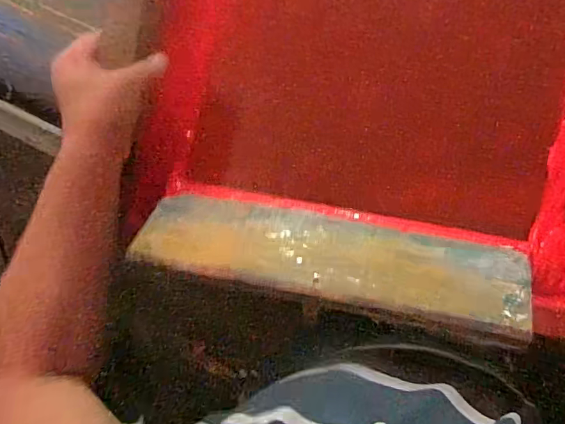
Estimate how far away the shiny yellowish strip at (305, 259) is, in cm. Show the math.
Edge pixels: (142, 225), (531, 300)
Physical span ≈ 39.0 cm
Span in pixels = √((531 - 142)² + (300 - 225)²) = 396 px
Focal length ≈ 460 px
Depth = focal length · physical span / span in pixels = 460 · 39.0 / 396 = 45.3 cm
